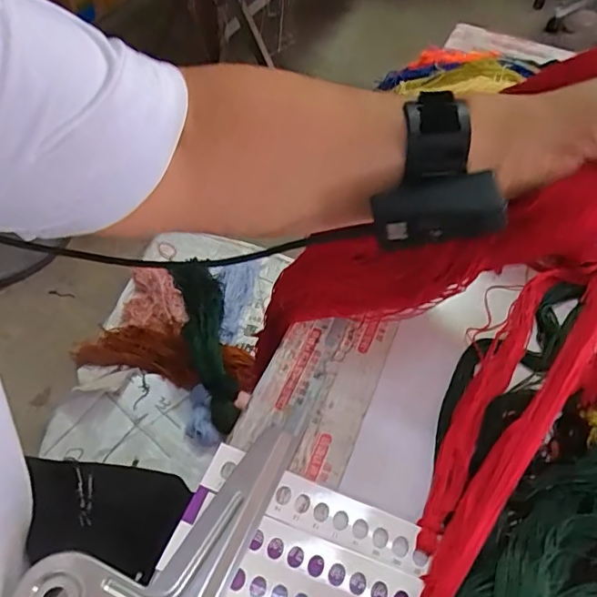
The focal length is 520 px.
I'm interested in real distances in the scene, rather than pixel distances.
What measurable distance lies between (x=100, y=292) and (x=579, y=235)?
1063 millimetres

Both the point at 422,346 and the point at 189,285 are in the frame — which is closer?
the point at 422,346

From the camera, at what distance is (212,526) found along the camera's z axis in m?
0.33

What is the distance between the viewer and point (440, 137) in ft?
0.98

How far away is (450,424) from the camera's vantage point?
380 millimetres

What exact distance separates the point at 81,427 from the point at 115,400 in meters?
0.08

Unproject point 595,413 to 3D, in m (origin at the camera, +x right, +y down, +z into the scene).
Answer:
(0.220, 0.085, 0.387)

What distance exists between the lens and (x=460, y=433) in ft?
1.23

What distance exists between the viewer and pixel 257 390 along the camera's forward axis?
1.286 ft

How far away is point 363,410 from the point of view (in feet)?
1.27

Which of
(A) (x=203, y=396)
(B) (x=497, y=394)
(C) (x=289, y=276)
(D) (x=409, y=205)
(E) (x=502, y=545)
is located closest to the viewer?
(D) (x=409, y=205)

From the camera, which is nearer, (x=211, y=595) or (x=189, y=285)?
(x=211, y=595)

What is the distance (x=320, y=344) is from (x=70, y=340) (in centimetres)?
86.4

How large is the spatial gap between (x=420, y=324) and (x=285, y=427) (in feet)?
0.52

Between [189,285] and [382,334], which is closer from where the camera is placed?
[382,334]

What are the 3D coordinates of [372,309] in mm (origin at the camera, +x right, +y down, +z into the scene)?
(57, 9, 399)

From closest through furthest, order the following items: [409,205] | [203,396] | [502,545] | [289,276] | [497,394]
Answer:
[409,205], [502,545], [497,394], [289,276], [203,396]

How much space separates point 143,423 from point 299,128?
2.799 ft

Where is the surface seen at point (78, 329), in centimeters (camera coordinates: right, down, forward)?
(-47.9, 6.8, 113.6)

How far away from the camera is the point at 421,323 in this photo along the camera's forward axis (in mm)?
458

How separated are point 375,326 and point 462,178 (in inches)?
6.55

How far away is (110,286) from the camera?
3.904 feet

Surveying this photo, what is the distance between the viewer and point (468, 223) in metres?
0.28
